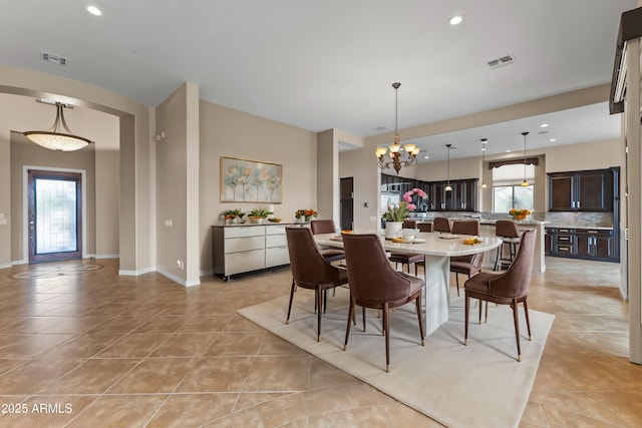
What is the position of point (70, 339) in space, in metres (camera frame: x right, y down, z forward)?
(-2.16, 1.08, 2.39)

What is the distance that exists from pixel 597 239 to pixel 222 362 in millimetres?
8051

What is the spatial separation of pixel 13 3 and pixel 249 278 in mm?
3920

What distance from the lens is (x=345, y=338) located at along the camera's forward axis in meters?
2.24

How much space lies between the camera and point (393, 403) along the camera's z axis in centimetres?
160

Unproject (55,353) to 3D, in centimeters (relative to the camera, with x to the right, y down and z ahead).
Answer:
(-207, 109, 216)

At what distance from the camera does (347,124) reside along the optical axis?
588cm

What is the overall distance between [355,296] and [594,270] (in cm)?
570

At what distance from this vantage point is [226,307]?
320 cm

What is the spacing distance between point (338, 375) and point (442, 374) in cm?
70

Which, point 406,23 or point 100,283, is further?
point 100,283

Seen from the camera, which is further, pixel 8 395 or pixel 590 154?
pixel 590 154

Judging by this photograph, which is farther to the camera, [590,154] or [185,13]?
[590,154]

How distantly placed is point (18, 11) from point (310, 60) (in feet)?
9.01

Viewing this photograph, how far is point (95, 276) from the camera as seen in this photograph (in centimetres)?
470

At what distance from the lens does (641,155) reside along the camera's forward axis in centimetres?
195

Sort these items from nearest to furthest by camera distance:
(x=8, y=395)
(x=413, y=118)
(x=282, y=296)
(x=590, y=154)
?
(x=8, y=395)
(x=282, y=296)
(x=413, y=118)
(x=590, y=154)

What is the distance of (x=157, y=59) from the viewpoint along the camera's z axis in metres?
3.32

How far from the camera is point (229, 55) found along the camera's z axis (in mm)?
3250

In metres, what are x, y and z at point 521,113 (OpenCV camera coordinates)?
(3.35, -1.68, 4.64)

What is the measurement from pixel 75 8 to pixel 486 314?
481 centimetres

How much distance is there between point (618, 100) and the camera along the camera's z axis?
2.90 m

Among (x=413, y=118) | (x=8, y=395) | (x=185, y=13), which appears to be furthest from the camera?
(x=413, y=118)
